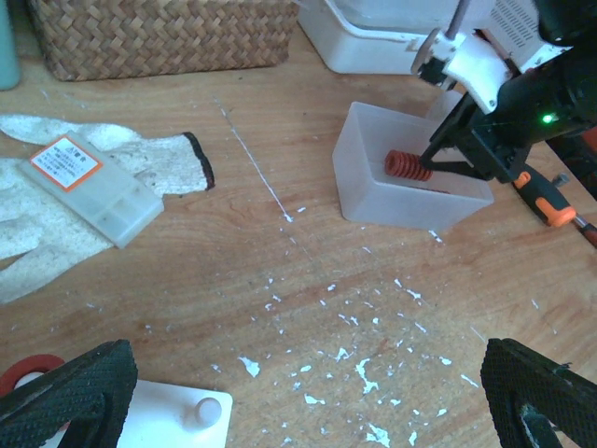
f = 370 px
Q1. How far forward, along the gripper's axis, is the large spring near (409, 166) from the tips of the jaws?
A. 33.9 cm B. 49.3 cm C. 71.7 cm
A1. A

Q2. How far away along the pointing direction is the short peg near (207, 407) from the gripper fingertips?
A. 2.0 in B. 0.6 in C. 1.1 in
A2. A

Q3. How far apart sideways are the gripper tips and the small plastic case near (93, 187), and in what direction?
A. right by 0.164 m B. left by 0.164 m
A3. B

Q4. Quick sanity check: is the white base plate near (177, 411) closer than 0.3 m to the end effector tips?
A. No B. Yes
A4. B

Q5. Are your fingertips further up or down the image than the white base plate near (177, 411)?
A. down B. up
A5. B

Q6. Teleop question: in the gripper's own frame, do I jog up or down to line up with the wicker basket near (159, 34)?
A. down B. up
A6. B

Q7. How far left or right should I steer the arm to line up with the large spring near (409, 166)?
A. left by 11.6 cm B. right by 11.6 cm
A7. B

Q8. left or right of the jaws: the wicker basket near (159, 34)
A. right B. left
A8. B

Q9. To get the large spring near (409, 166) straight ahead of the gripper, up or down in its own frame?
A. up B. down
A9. B

